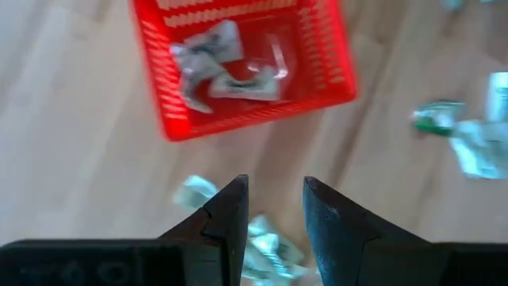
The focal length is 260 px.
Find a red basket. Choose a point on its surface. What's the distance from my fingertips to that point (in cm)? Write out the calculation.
Where the fingertips would meet: pixel (279, 190), depth ≈ 11.0 cm
Red basket: pixel (171, 19), depth ≈ 21.4 cm
Ahead = object depth - fingertip depth = 21.4 - 11.0 = 10.4 cm
Right of the fingertips ≈ -8.0 cm
Down from the fingertips ≈ -12.5 cm
Straight-line distance = √(ahead² + right² + down²) = √(10.4² + (-8.0)² + (-12.5)²) = 18.1 cm
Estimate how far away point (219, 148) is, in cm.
24.3
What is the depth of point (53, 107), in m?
0.22
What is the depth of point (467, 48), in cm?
27.6
